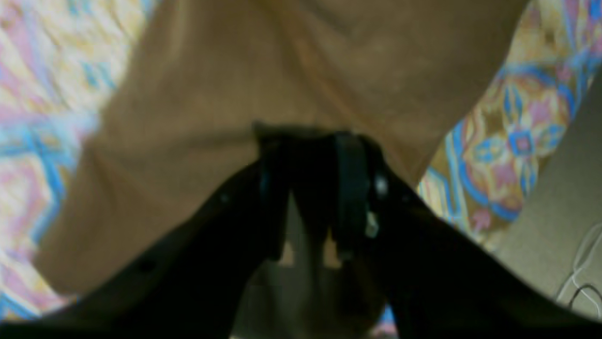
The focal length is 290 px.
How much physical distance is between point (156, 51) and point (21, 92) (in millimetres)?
57

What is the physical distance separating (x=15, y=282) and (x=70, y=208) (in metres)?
0.04

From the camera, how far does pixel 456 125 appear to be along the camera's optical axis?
16.7 centimetres

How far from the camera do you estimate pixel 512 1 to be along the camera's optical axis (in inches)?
6.59

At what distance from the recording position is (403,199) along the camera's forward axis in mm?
80

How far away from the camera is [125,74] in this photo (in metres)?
0.13

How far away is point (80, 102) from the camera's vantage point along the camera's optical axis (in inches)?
5.14

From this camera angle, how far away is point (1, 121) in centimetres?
12.6

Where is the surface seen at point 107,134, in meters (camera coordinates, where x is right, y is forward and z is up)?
(-0.080, 0.126, 0.014)

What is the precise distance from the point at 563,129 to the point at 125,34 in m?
0.26

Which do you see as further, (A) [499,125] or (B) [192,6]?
(A) [499,125]

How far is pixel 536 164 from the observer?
0.18 m

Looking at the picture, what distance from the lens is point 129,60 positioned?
131mm

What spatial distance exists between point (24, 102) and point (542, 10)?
0.28 m

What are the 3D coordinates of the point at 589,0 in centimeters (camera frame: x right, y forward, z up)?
(18.7, 17.2, 10.9)

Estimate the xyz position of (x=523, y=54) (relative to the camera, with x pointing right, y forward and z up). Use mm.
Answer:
(140, 172, 72)

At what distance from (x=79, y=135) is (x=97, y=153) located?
14 mm

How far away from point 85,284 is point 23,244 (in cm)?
3.2

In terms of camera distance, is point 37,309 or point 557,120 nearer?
point 37,309

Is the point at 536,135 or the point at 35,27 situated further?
the point at 536,135

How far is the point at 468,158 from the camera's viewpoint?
169mm
